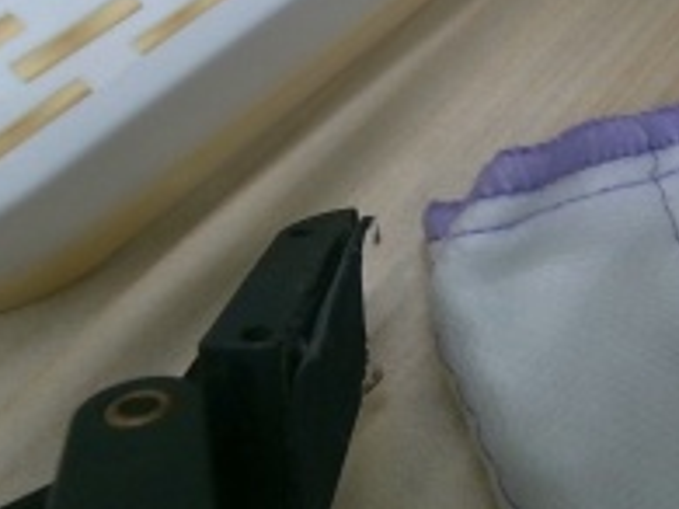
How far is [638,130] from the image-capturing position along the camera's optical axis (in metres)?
0.12

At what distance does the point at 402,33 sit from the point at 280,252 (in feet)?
0.21

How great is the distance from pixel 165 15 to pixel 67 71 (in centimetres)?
1.7

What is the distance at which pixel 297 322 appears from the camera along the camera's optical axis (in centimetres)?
7.5

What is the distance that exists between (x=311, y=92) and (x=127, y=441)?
0.08 meters

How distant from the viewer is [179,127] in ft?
0.38

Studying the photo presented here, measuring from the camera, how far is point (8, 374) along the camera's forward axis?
0.12 metres

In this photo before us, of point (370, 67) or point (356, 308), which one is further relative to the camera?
point (370, 67)

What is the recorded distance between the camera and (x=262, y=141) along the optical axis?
13.0 cm

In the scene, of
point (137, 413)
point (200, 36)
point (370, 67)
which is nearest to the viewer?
point (137, 413)

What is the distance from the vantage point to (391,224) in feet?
0.40

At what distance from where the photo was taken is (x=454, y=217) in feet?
0.40

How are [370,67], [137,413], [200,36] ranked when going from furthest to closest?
[370,67] > [200,36] > [137,413]

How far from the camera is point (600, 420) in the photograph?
0.345 feet

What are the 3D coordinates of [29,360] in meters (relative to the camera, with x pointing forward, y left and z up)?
(0.121, 0.044, -0.015)

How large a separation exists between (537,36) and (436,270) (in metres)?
0.05

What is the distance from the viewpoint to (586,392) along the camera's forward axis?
0.11 meters

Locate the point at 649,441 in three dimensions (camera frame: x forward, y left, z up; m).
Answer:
(0.103, -0.044, -0.027)

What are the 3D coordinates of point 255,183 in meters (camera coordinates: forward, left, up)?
(0.128, 0.013, 0.012)

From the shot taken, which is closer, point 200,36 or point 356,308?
point 356,308

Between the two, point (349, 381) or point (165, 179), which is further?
point (165, 179)

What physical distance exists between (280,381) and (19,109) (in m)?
0.07

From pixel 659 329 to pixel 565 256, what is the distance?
2.0cm
